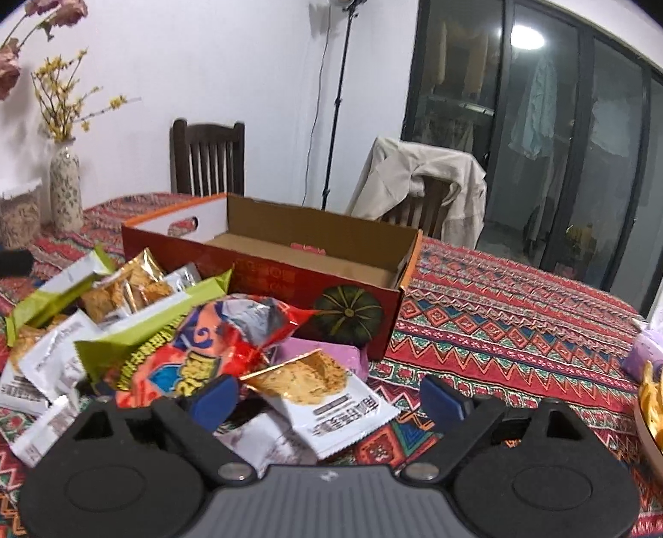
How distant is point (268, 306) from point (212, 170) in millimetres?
1031

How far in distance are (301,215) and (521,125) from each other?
90.97 inches

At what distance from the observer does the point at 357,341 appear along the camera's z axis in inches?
10.40

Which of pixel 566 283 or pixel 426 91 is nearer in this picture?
pixel 566 283

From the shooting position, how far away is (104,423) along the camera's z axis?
66mm

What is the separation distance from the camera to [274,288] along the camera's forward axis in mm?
272

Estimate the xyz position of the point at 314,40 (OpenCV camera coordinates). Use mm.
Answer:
(-93, -1359, 1527)

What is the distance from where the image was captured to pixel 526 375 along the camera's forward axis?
267mm

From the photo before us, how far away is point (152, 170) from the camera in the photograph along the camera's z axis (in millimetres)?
836

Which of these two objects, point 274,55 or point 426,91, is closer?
point 274,55

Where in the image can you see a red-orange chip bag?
(213, 349)

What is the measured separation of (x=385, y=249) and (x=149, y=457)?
43.1 cm

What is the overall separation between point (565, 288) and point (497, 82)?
5.758ft

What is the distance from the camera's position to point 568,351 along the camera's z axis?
12.37 inches

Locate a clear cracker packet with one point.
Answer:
(316,386)

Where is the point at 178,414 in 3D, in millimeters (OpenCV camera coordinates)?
(-42, 38, 72)

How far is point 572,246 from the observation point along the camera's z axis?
1.776 meters

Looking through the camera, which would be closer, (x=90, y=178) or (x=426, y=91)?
(x=90, y=178)

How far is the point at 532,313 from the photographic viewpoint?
1.321ft
